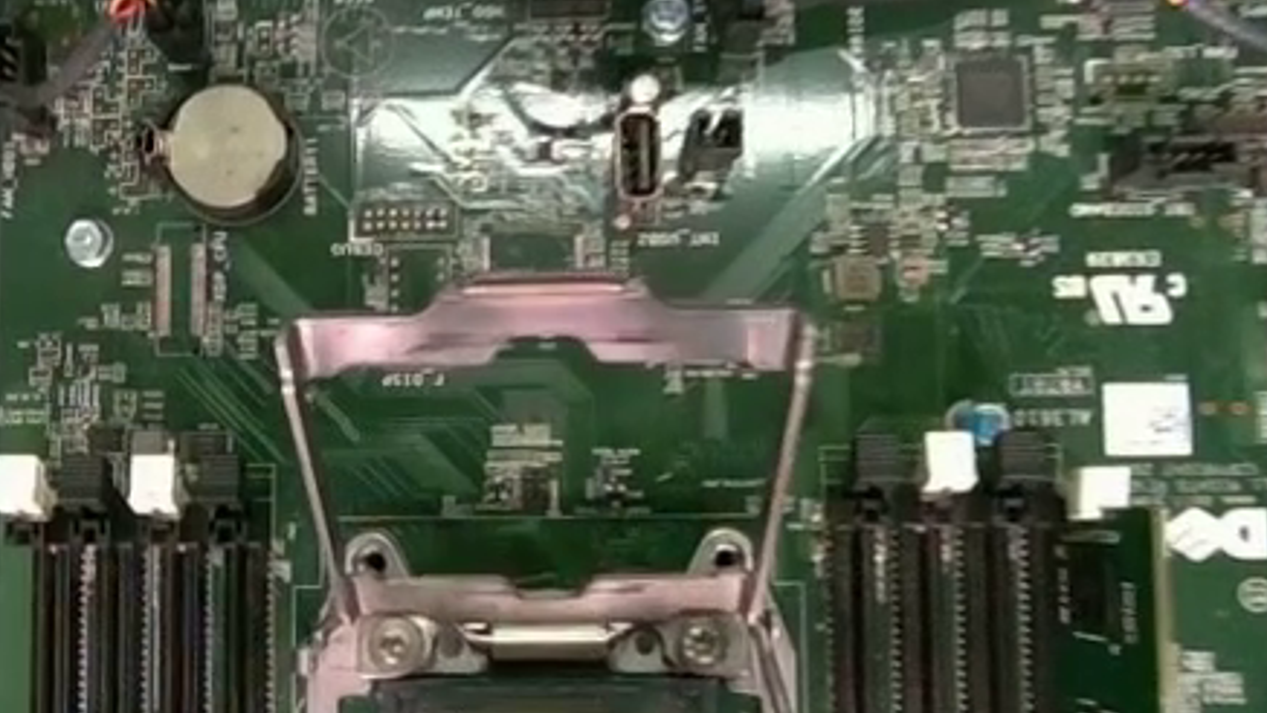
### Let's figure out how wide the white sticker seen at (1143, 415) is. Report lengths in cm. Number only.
1.4

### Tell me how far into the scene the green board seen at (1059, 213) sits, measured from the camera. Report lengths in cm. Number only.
18.2

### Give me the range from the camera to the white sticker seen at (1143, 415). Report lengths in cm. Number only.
17.9

